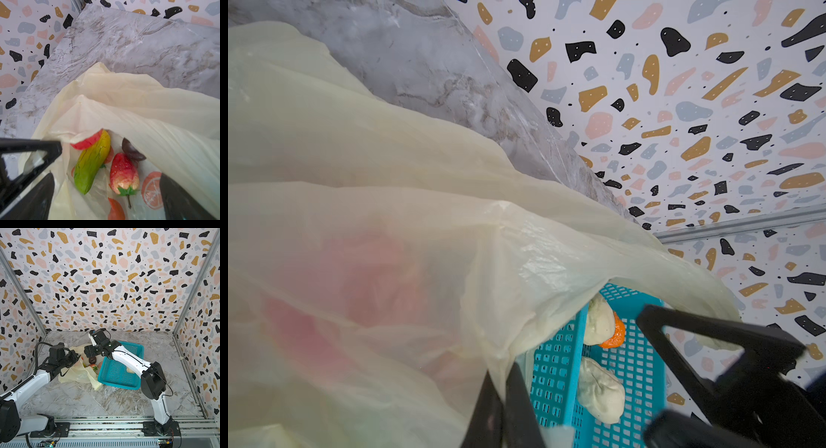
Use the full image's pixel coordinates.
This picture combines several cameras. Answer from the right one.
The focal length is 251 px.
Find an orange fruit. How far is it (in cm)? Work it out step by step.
Pixel: (617, 336)
Edge pixels: (609, 348), (621, 320)
Apparent size = √((621 - 609)² + (348 - 320)²) = 30 px
Real size ≈ 4.9 cm
Depth = focal length · real size / apparent size = 251 · 4.9 / 30 = 41.0 cm
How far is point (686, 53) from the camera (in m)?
0.363
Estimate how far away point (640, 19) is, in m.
0.336
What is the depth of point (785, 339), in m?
0.137
